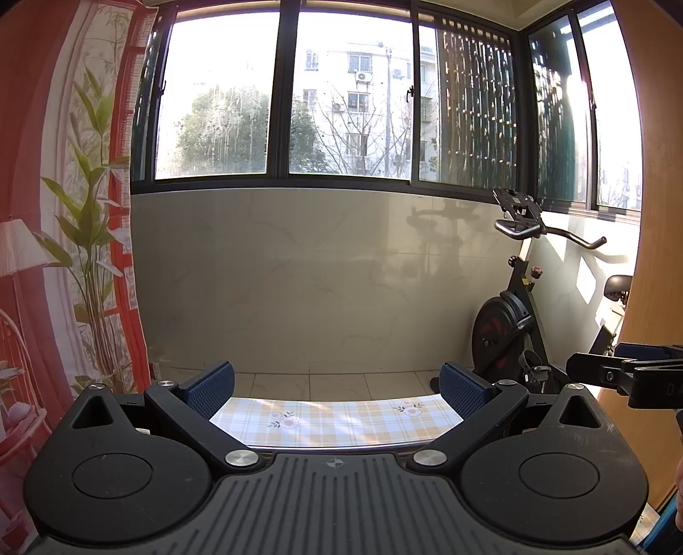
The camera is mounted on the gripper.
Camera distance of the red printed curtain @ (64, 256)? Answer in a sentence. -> The red printed curtain @ (64, 256) sits 0.62 meters from the camera.
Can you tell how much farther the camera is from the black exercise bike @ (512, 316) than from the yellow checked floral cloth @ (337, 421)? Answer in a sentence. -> Seen from the camera, the black exercise bike @ (512, 316) lies further off than the yellow checked floral cloth @ (337, 421) by about 0.66 meters.
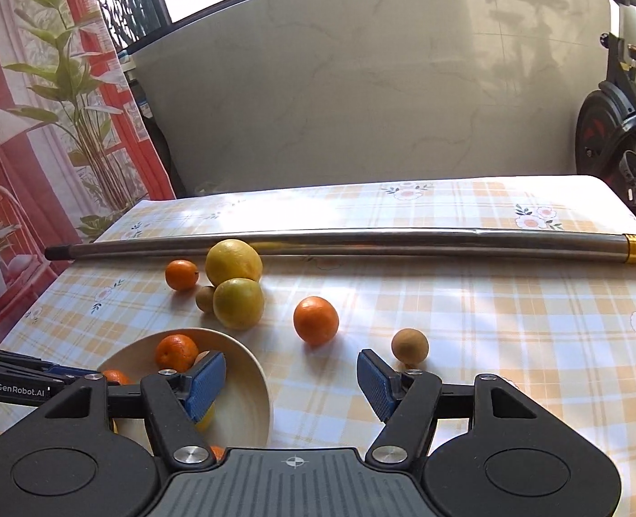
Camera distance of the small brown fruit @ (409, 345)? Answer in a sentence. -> The small brown fruit @ (409, 345) sits 0.23 meters from the camera.
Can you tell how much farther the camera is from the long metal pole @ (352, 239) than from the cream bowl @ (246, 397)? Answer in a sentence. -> Seen from the camera, the long metal pole @ (352, 239) lies further off than the cream bowl @ (246, 397) by about 0.11 meters.
